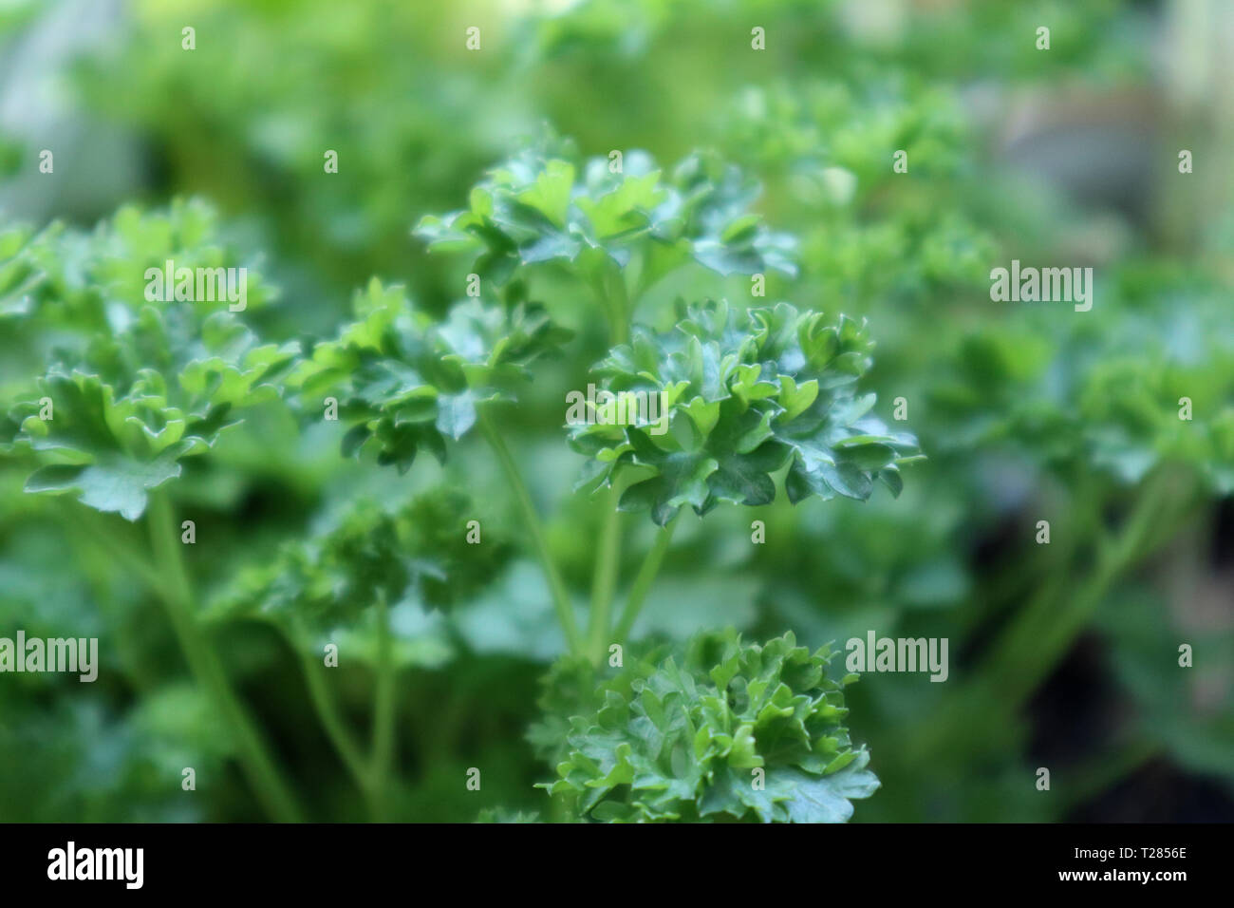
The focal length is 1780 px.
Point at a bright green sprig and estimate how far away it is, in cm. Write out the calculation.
Location: (743, 413)
Opposite edges: (572, 425), (911, 435)
Span in the image = sqrt((911 - 572)^2 + (435 - 425)^2) = 339 px
Physical span ≈ 3.8 cm
Distance from the camera = focal length * physical span / span in the image = 1780 * 3.8 / 339 = 20.0 cm
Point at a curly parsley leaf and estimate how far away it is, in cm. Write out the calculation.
Location: (611, 218)
Opposite edges: (422, 218), (793, 241)
Span in the image = sqrt((793 - 422)^2 + (241 - 218)^2) = 372 px
Physical span ≈ 4.4 cm
Distance from the camera = focal length * physical span / span in the image = 1780 * 4.4 / 372 = 21.1 cm
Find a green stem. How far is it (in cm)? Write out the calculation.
Location: (214, 665)
Opposite edges: (152, 494), (280, 821)
Span in the image = sqrt((280 - 152)^2 + (821 - 494)^2) = 351 px
Physical span ≈ 4.6 cm
Distance from the camera = focal length * physical span / span in the image = 1780 * 4.6 / 351 = 23.3 cm
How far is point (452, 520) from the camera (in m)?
0.22
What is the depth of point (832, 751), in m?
0.20
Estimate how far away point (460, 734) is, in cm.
27.8
